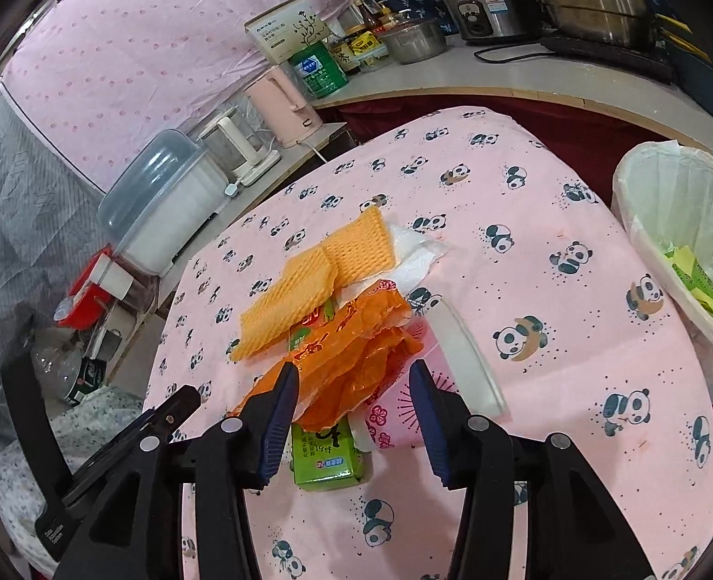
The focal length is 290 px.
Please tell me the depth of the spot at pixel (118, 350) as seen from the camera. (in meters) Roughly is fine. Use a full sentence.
The distance between the lens and the spot at pixel (118, 350) is 0.64 m.

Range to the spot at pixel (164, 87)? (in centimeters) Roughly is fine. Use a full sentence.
Looking through the camera, the spot at pixel (164, 87) is about 60 cm away.

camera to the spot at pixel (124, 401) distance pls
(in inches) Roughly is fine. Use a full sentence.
The camera sees the spot at pixel (124, 401) at a depth of 26 in.

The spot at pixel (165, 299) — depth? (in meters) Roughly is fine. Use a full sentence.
Looking through the camera, the spot at pixel (165, 299) is about 0.63 m away.

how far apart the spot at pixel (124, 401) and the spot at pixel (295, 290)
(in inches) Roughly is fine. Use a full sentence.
Taking depth into account, the spot at pixel (124, 401) and the spot at pixel (295, 290) are 36 in apart.

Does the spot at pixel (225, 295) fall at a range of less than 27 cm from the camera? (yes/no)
no

